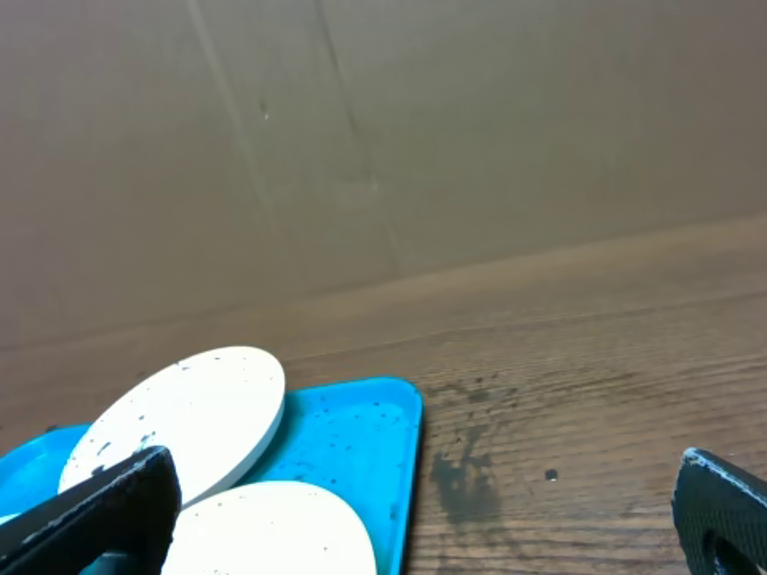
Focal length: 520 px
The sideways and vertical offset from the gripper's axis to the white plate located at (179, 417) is 21.9cm left and 22.6cm down.
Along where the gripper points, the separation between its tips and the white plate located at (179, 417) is 29.5cm.
